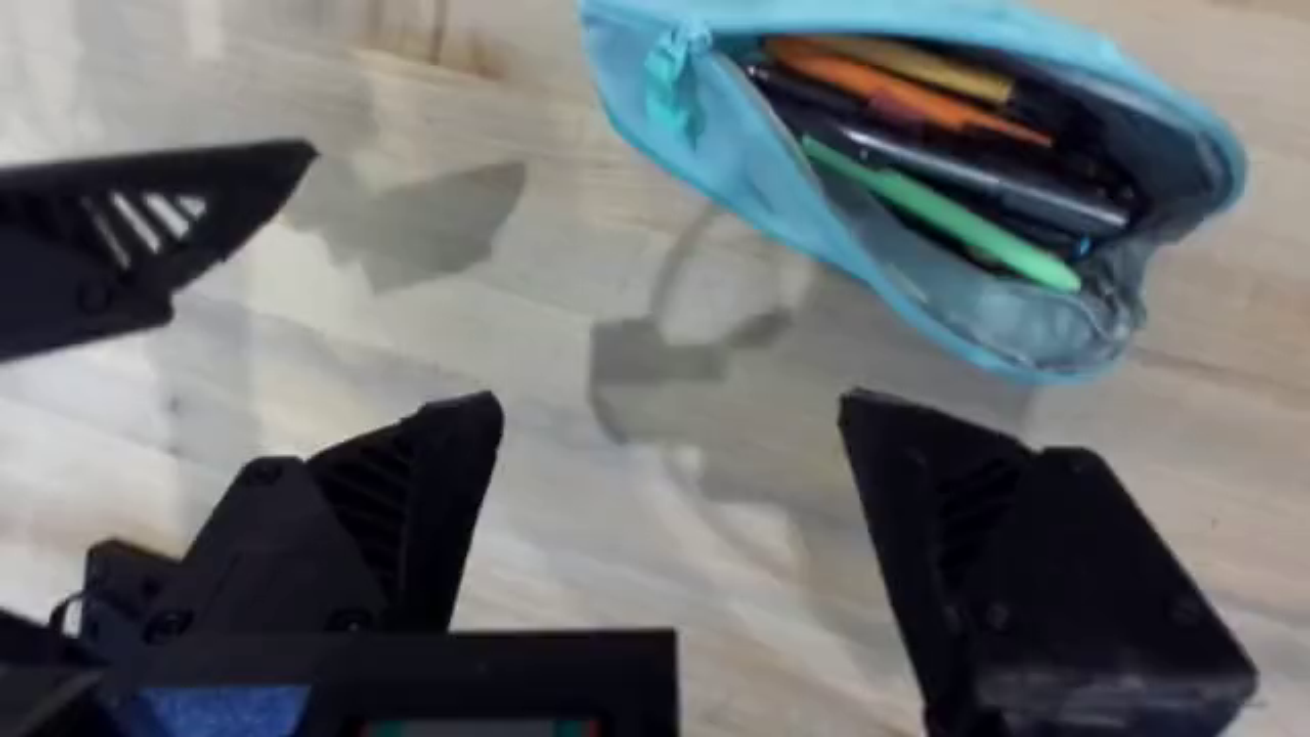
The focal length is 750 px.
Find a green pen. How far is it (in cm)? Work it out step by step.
Location: (903, 191)
Edges: (802, 137), (1080, 290)
Size in pixels = √((1080 - 802)² + (290 - 137)²) = 317 px
Physical size ≈ 11.4 cm
Depth = focal length · physical size / size in pixels = 750 · 11.4 / 317 = 27.0 cm
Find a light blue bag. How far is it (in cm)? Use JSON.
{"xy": [688, 111], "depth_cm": 25.6}
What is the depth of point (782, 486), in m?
0.35
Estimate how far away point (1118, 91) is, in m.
0.21
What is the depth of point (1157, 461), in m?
0.32
